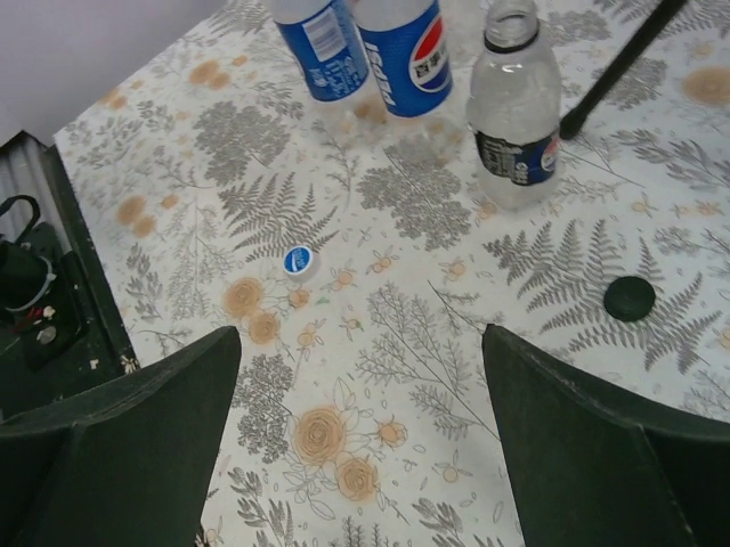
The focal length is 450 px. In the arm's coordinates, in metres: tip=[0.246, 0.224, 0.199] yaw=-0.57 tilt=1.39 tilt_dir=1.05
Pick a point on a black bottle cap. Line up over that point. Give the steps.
Black bottle cap: pixel (630, 296)
Where the gripper would land: (446, 434)
Offset right in the picture: about 0.130 m
Offset up in the picture: about 0.076 m
Picture right, in the arm's axes = (cos(yaw), sin(yaw)) = (cos(-0.57), sin(-0.57)) = (0.842, -0.540)
Picture up, in the arm's axes = (-sin(yaw), cos(yaw)) = (0.540, 0.842)
Move = offset right * picture right + offset up * picture up = 0.130 * (0.842, -0.540) + 0.076 * (0.540, 0.842) = (0.150, -0.006) m
Goal = tip + move = (0.246, 0.224) + (0.150, -0.006) = (0.396, 0.218) m
Distance to move = sqrt(0.150^2 + (-0.006)^2) = 0.150 m
Lined up before moving (within 0.02 m)? 0.150 >= 0.02, so no
